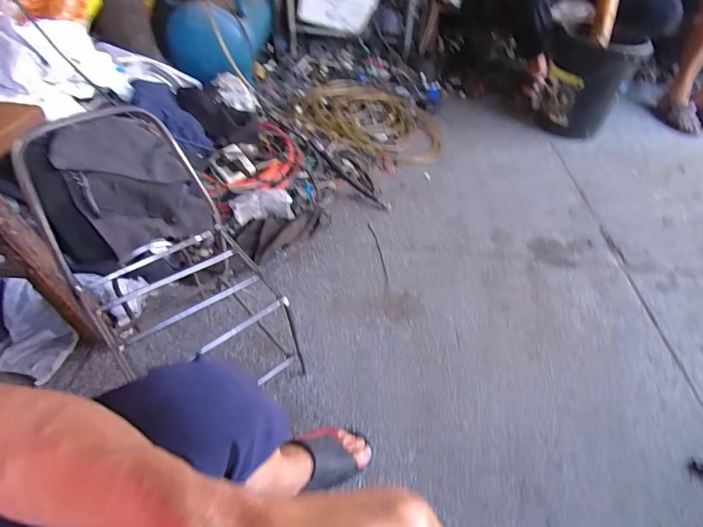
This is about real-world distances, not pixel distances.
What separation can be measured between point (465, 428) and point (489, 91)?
1.474 m

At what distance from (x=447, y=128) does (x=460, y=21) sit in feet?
1.726

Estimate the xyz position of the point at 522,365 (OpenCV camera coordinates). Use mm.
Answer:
(361, 213, 825)

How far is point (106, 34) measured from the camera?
3.917 feet

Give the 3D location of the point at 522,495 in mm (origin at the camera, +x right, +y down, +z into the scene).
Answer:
(287, 387, 658)

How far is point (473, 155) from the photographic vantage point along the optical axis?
134.2cm

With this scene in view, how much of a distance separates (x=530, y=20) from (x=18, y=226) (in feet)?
5.735

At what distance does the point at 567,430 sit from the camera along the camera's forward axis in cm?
73.2

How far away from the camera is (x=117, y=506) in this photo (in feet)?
0.670

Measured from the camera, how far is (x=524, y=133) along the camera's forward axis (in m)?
1.461

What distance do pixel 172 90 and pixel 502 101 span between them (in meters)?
1.262

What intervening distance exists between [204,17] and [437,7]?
2.879 feet

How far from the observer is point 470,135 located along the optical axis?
1437mm

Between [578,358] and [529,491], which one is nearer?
[529,491]

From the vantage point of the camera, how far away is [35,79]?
87.2 centimetres

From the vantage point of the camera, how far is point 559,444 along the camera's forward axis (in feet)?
2.345

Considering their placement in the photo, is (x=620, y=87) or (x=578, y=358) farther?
(x=620, y=87)

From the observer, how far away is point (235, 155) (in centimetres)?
108.9

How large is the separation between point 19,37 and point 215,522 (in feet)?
3.443

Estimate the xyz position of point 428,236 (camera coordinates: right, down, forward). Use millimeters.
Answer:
(209, -73, 1076)

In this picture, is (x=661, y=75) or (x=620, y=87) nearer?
(x=620, y=87)

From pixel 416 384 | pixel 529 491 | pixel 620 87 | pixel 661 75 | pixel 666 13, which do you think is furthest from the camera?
pixel 661 75

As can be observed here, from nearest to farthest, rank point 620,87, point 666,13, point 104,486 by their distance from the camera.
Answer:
point 104,486
point 620,87
point 666,13
